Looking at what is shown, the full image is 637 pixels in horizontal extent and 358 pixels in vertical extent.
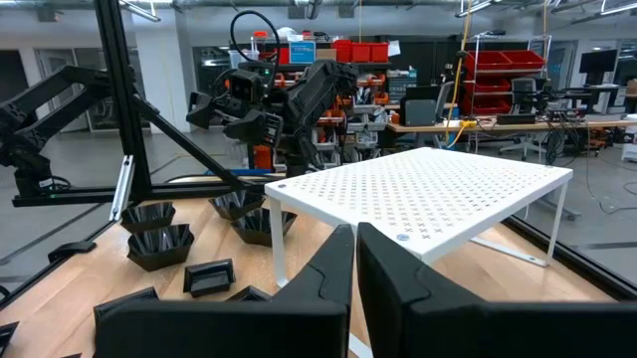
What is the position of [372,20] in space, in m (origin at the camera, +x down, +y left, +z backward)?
(-2.300, -0.760, -4.600)

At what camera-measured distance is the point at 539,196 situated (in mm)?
347

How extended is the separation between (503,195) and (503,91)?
4016 mm

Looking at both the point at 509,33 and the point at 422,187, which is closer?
the point at 422,187

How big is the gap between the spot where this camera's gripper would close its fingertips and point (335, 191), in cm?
24.2

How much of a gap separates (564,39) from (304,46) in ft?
13.850

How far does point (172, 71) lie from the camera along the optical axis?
16.007ft

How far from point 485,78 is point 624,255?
95.03 inches

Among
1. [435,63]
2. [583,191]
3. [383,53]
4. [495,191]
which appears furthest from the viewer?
[435,63]

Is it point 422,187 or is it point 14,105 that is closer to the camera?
point 422,187

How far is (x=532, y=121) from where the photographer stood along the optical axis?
2471 millimetres

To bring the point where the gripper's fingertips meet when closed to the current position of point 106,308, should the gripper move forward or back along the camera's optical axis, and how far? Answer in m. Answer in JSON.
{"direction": "forward", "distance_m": 0.244}

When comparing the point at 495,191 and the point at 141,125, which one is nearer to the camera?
the point at 495,191

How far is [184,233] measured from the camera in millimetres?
513

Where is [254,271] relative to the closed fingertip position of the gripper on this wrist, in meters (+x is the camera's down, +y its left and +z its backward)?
(0.111, 0.103, -0.339)

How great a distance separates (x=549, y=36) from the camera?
4386 millimetres

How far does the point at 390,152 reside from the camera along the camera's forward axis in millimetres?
2706

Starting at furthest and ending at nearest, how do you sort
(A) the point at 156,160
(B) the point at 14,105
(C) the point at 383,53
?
(A) the point at 156,160, (C) the point at 383,53, (B) the point at 14,105

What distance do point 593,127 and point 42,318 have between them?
10.514 feet

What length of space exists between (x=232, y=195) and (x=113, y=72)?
37.0cm

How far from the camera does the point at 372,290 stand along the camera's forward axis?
0.264ft

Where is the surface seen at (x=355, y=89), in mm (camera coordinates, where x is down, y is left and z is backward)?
(-255, -100, -899)

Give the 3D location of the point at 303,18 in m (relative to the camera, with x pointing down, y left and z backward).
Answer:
(-2.391, 0.252, -4.723)

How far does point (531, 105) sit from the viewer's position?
2.896 metres

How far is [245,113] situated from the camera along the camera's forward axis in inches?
23.07

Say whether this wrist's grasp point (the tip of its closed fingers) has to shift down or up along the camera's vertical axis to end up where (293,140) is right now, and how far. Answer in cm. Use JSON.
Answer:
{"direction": "up", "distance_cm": 10.6}

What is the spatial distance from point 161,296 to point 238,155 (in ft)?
9.757
